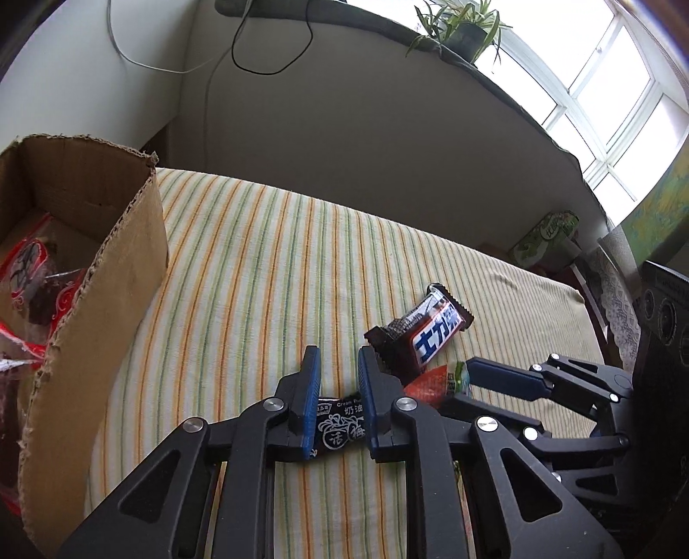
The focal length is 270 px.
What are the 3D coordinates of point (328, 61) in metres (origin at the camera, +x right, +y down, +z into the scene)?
(-0.020, -0.413, 0.358)

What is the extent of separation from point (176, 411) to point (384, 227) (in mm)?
186

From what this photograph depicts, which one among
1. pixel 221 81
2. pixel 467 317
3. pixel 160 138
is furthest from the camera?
pixel 160 138

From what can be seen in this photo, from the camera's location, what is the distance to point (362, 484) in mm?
99

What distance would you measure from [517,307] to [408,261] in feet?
0.455

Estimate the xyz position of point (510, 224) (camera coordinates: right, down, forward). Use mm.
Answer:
(554, -200, 712)

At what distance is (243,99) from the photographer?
0.402 metres

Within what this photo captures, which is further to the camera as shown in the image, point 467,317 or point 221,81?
point 221,81

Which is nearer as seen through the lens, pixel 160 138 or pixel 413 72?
pixel 413 72

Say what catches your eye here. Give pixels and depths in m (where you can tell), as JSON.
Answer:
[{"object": "striped tablecloth", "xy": [258, 267], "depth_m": 0.142}, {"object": "open cardboard box", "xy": [103, 310]}, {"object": "plant", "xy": [465, 26]}, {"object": "small black plum-candy packet", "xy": [339, 425], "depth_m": 0.104}]

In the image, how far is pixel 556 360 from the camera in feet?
0.412

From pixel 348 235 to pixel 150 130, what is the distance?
0.461 meters

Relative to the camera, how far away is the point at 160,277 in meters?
0.111

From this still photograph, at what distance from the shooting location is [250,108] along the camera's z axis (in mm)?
421

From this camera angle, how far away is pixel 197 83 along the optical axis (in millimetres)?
352

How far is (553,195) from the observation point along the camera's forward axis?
0.600m

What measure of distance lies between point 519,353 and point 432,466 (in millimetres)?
197

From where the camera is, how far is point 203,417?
0.092m
